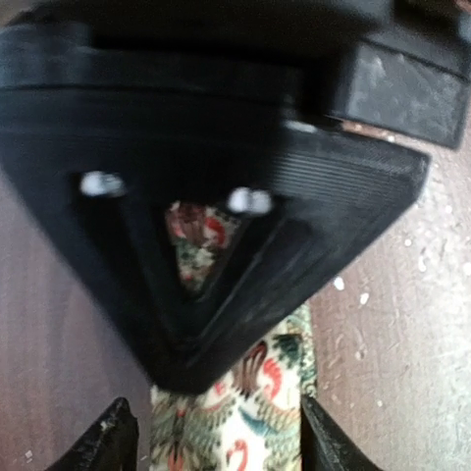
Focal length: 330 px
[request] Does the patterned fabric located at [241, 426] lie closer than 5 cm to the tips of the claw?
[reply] Yes
